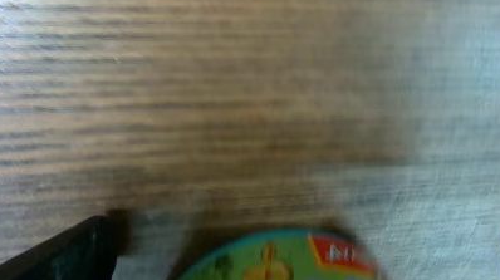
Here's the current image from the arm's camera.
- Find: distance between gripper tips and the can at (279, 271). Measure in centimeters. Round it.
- 1 cm
